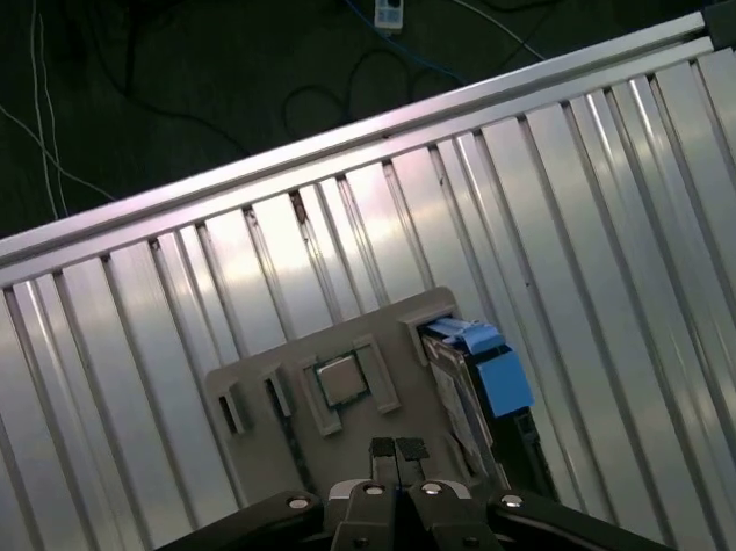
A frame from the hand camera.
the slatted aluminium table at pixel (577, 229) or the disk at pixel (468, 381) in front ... the disk
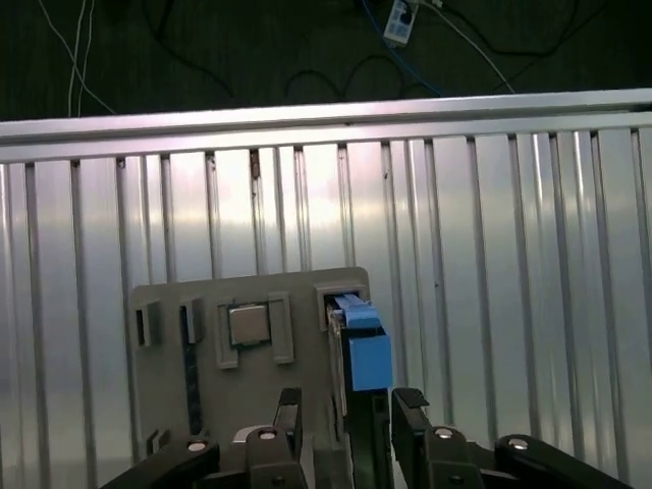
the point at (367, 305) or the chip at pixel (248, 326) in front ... the point at (367, 305)
